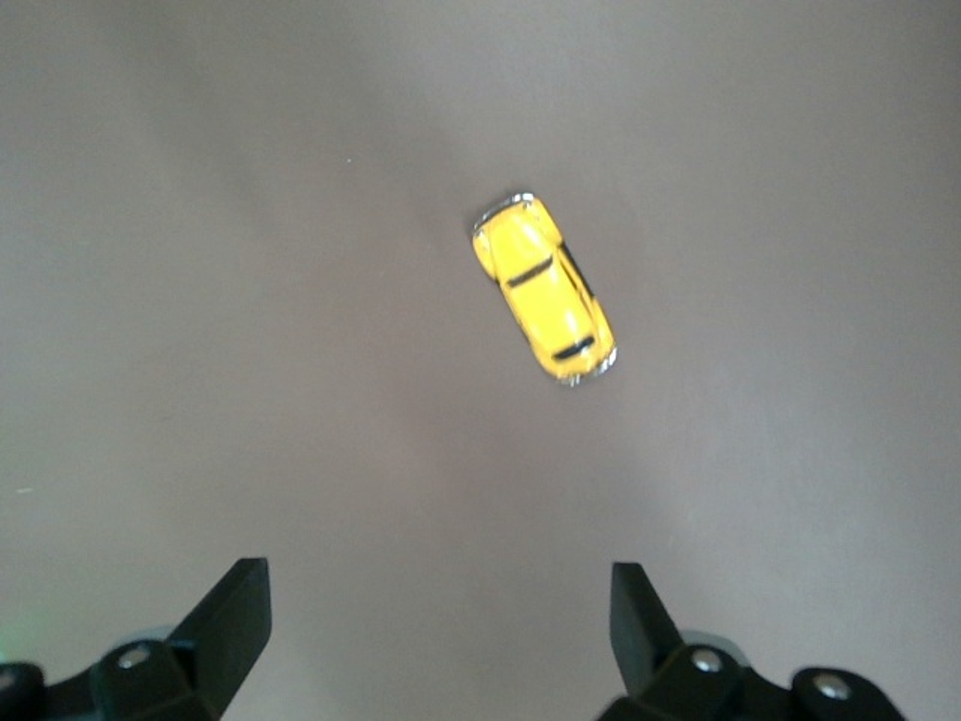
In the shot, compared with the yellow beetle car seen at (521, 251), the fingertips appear lower.
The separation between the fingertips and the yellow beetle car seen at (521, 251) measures 8.0 inches.
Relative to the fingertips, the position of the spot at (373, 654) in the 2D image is lower.
